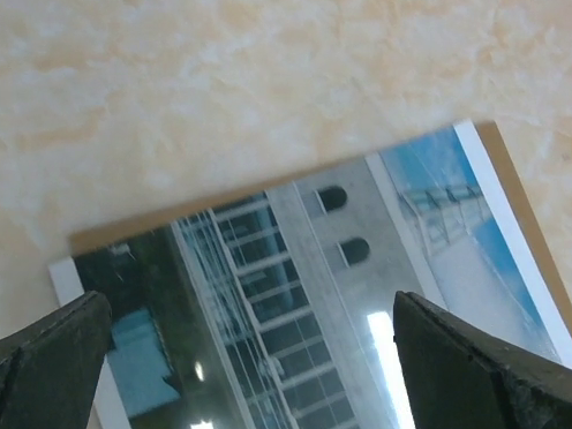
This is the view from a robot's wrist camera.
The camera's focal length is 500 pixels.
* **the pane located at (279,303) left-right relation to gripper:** right
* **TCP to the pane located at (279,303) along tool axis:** 83 millimetres
